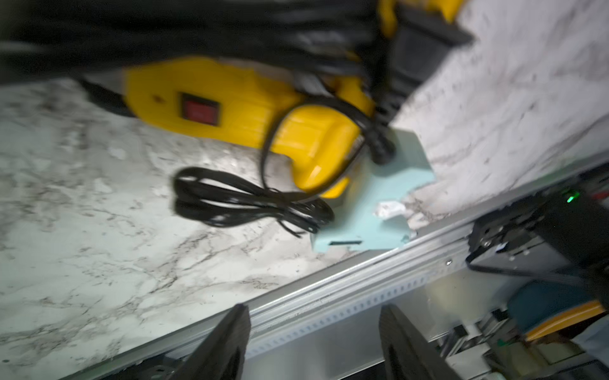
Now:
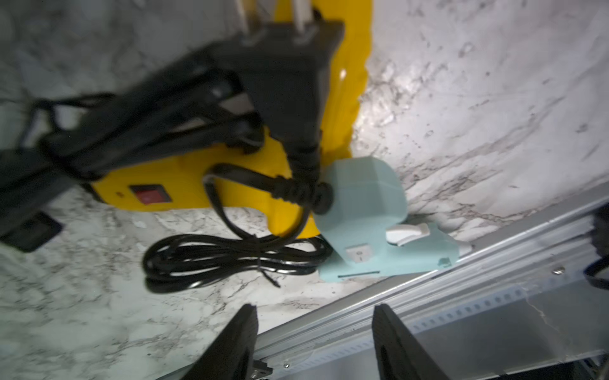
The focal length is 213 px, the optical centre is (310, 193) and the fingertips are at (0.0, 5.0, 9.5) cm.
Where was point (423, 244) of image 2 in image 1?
[396, 222]
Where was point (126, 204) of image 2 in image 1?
[156, 114]
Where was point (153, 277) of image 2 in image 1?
[184, 198]
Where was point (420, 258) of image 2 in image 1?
[393, 233]
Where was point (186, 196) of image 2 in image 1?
[238, 125]
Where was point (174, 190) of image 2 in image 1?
[230, 114]
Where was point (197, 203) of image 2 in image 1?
[242, 137]
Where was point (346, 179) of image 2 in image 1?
[404, 141]
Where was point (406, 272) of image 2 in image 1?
[377, 247]
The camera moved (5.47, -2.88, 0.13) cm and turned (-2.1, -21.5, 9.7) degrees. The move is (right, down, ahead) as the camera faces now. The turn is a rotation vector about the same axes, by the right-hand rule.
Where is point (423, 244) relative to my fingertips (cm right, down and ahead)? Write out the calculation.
Same point in image 1: (396, 222)
Lens distortion: small
Corrected for the turn = (396, 222) rotated by (2.1, 21.5, -9.7) degrees = (516, 194)
Disparity in x = 516 − 423 = 93 px
Pixels from centre = 516 − 310 = 206 px
Depth = (focal length × move right − pixels from centre × move ahead) ÷ disparity = (213 × 5.47 − 206 × 0.13) ÷ 93 = (1165.11 − 26.78) ÷ 93 = 1138.33 ÷ 93 = 12.2 cm
Right of the camera ≈ 6.4 cm
Down from the camera ≈ 2.7 cm
Offset = (right, down, depth) − fingertips = (6.4, 2.7, 12.2) − (0.0, 5.0, 9.5) = (6.4, -2.3, 2.7) cm
Would closing now pinch that exact spot? no
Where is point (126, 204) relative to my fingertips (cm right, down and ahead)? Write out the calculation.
Same point in image 1: (156, 114)
Lens distortion: small
Corrected for the turn = (156, 114) rotated by (2.1, 21.5, -9.7) degrees = (245, 136)
Disparity in x = 245 − 126 = 119 px
Pixels from centre = 245 − 310 = -65 px
Depth = (focal length × move right − pixels from centre × move ahead) ÷ disparity = (213 × 5.47 − (-65) × 0.13) ÷ 119 = (1165.11 − (-8.45)) ÷ 119 = 1173.56 ÷ 119 = 9.9 cm
Right of the camera = (x − centre x) × depth ÷ focal length = (126 − 310) × 9.9 ÷ 213 = -8.6 cm
Down from the camera = (y − centre y) × depth ÷ focal length = (204 − 193) × 9.9 ÷ 213 = 0.5 cm
Offset = (right, down, depth) − fingertips = (-8.6, 0.5, 9.9) − (0.0, 5.0, 9.5) = (-8.6, -4.5, 0.4) cm
Would closing now pinch that exact spot? no
